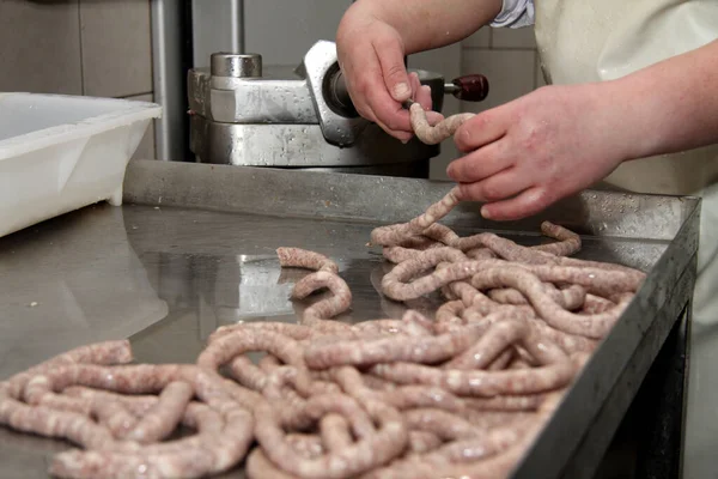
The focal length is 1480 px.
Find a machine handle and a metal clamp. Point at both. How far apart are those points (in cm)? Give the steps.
Machine handle: pixel (455, 89), depth ≈ 164.8 cm
Metal clamp: pixel (316, 84), depth ≈ 156.3 cm
Difference in the image plane ≈ 15.2 cm
Depth difference = 164.8 - 156.3 = 8.5 cm
Straight-line distance = √(difference in the image plane² + depth difference²) = √(15.2² + 8.5²) = 17.4 cm
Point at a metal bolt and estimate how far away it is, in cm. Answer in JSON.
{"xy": [236, 65], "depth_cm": 157.5}
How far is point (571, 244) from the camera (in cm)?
131.8
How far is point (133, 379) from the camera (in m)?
1.064
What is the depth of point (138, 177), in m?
1.512
